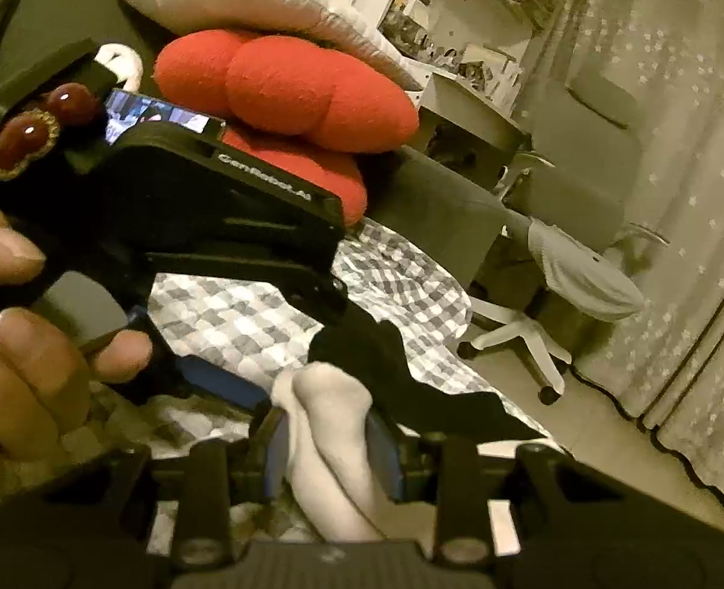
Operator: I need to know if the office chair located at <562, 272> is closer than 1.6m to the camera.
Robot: Yes.
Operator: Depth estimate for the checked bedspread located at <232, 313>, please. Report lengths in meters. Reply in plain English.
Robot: 0.33m or so.
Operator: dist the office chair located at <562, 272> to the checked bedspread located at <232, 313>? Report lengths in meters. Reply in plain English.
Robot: 1.11m or so.
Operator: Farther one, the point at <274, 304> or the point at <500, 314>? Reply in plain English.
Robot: Probably the point at <500, 314>.
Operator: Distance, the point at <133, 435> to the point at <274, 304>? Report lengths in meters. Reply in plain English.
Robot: Roughly 0.18m.
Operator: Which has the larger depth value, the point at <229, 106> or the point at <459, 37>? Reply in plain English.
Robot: The point at <459, 37> is further.
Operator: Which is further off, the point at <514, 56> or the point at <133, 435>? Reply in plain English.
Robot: My answer is the point at <514, 56>.
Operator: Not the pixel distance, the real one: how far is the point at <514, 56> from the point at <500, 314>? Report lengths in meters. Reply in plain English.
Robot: Close to 1.26m.
